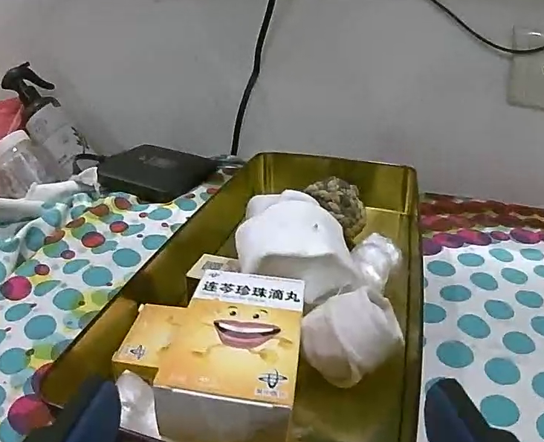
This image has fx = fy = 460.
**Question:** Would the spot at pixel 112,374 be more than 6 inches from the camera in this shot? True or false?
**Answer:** true

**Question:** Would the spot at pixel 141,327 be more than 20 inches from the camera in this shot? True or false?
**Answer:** false

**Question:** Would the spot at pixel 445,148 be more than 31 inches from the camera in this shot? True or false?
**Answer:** false

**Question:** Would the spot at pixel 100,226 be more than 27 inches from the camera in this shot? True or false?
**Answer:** false

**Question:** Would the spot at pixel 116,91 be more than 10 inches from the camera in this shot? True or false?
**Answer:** true

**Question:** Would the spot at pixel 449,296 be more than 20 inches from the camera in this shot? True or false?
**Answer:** false

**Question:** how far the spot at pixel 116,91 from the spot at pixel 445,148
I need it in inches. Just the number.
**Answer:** 16.1

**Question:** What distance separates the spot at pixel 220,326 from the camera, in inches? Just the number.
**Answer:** 7.2

